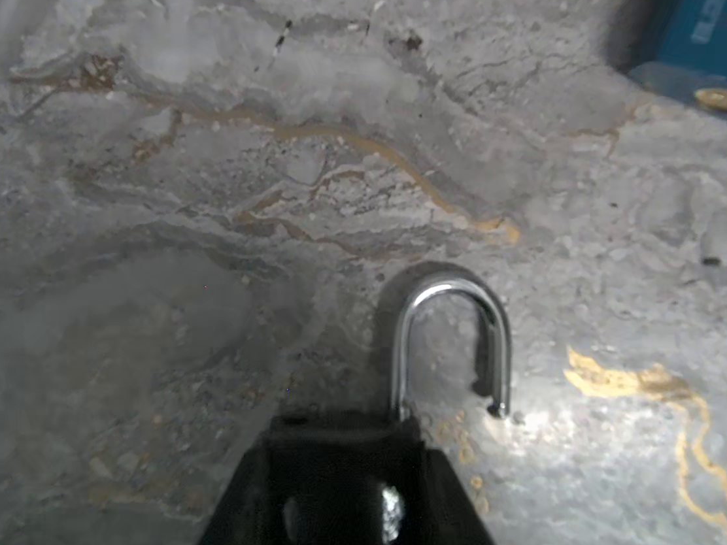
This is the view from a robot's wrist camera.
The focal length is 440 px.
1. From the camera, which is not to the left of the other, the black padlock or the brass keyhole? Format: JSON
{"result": "the brass keyhole"}
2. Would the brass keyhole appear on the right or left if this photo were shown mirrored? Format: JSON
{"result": "left"}
